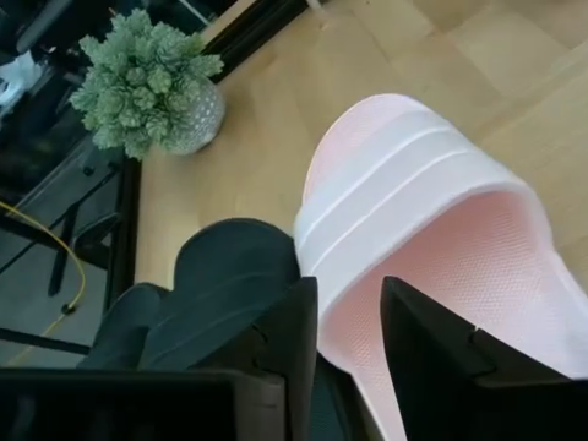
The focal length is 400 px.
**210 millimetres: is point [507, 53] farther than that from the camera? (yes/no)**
yes

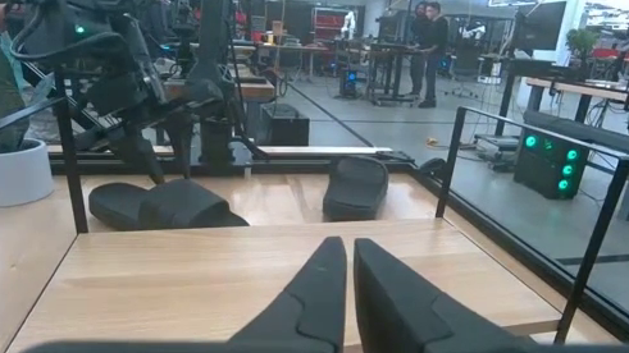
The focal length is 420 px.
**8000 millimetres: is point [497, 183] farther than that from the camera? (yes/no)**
no

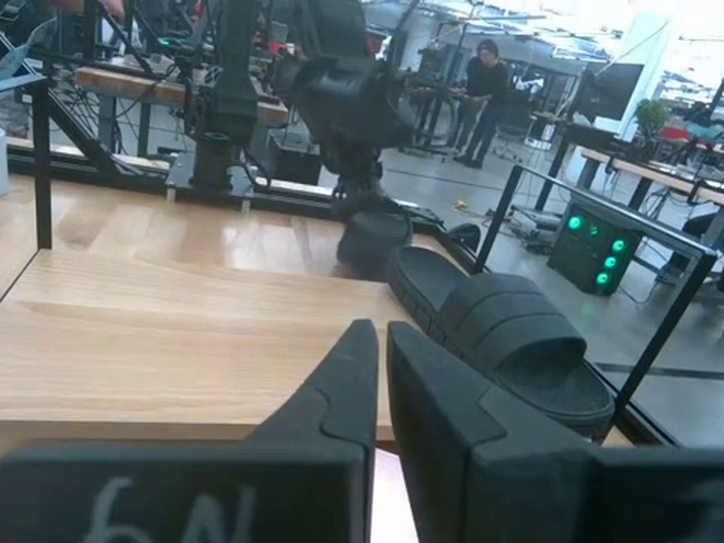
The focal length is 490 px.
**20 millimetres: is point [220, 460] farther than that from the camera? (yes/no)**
yes

